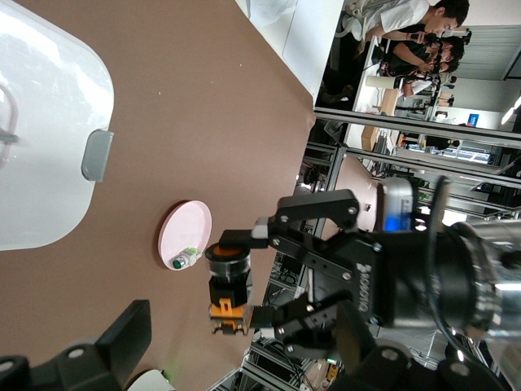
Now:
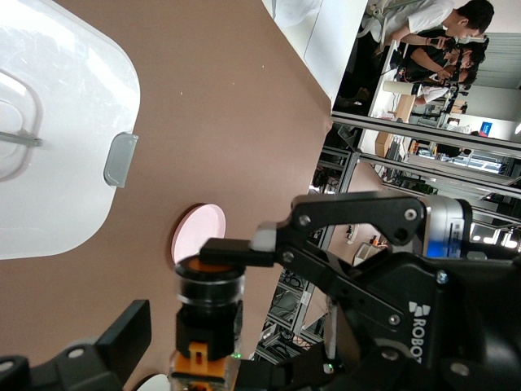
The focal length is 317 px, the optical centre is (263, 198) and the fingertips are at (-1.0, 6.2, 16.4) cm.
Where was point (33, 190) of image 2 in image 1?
[12, 184]
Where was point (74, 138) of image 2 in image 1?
[50, 135]
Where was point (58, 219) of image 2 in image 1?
[37, 213]
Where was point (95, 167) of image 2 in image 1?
[72, 162]
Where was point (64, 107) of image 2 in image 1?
[38, 106]
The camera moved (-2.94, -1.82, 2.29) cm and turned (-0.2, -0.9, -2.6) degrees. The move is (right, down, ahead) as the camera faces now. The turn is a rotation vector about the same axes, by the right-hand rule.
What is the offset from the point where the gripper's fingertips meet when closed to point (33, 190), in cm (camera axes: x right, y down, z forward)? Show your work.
Match in image 1: (12, 184)
Lens distortion: small
Corrected for the turn = (12, 184) rotated by (0.2, 0.9, 2.6) degrees = (21, 172)
Parallax in y = 172 - 190 = -18 px
Pixels from centre = 172 - 198 = -26 px
Depth = (focal length * move down - pixels from centre * move ahead) / parallax = (317 * (-1.82) - (-26) * 2.29) / (-18) = (-576.94 - (-59.54)) / (-18) = -517.4 / (-18) = 28.7 cm
Right of the camera ≈ -21.0 cm
Down from the camera ≈ -0.8 cm
From the fingertips = (right, down, depth) - fingertips = (-21.0, -0.8, 28.7) - (-1.0, 6.2, 16.4) = (-20.0, -7.0, 12.3) cm
If I closed now, would that point be between the fingertips? no
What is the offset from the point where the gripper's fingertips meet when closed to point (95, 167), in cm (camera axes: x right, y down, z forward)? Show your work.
Match in image 1: (72, 162)
Lens distortion: small
Corrected for the turn = (72, 162) rotated by (0.2, 0.9, 2.6) degrees = (80, 153)
Parallax in x = 80 - 95 = -15 px
Pixels from centre = 80 - 263 = -183 px
Depth = (focal length * move right - pixels from centre * move ahead) / parallax = (317 * (-2.94) - (-183) * 2.29) / (-15) = (-931.98 - (-419.07)) / (-15) = -512.91 / (-15) = 34.2 cm
Right of the camera ≈ -18.3 cm
Down from the camera ≈ -3.4 cm
From the fingertips = (right, down, depth) - fingertips = (-18.3, -3.4, 34.2) - (-1.0, 6.2, 16.4) = (-17.3, -9.6, 17.8) cm
If I closed now, would that point be between the fingertips? no
